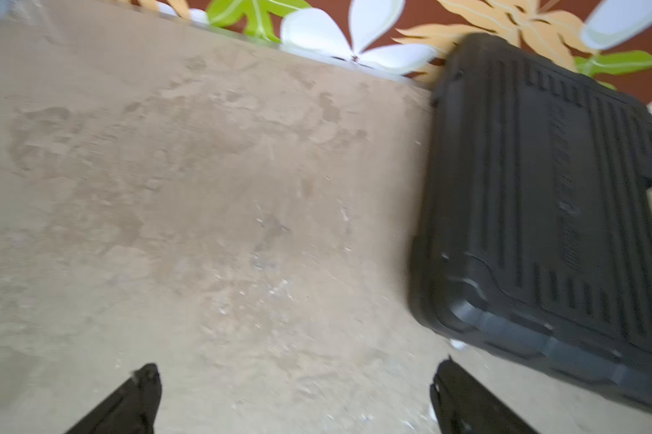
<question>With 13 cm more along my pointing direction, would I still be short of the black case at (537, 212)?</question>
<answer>yes</answer>
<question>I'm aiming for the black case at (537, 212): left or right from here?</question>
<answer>right</answer>
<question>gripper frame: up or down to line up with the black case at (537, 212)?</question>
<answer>down</answer>
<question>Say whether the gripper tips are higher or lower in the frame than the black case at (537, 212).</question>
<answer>lower</answer>
